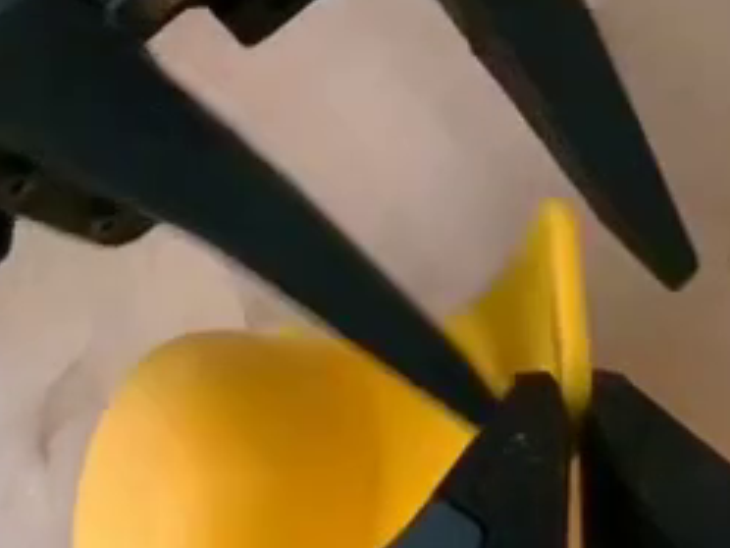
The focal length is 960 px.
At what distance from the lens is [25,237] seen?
0.321 metres

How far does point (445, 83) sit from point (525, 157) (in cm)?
3.6

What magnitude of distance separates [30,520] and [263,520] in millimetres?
124

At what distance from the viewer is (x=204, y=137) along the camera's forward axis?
113 mm

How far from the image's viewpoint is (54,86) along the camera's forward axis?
0.366ft

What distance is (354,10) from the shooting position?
0.840 feet

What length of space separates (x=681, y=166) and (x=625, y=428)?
0.091 m

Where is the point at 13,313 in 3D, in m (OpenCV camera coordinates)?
(-0.105, 0.012, 0.301)

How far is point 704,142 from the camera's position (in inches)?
6.43

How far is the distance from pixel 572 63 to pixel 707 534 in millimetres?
60

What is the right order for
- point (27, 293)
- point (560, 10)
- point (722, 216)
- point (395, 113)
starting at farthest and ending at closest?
point (27, 293)
point (395, 113)
point (722, 216)
point (560, 10)

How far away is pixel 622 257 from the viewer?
0.540 feet

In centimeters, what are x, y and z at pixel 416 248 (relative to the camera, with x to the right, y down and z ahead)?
(1.1, -0.5, 20.0)

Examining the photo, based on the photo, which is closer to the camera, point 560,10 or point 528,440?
point 528,440

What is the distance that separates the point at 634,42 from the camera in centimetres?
18.5

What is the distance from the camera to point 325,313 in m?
0.116

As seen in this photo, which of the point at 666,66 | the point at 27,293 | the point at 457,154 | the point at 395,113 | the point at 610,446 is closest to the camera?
the point at 610,446

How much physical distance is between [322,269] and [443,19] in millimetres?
130

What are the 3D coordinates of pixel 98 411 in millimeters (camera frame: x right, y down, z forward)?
(-66, 34, 248)

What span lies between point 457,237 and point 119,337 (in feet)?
0.352

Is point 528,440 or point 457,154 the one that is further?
point 457,154

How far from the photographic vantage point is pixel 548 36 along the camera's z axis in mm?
107

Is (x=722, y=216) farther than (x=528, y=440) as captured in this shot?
Yes
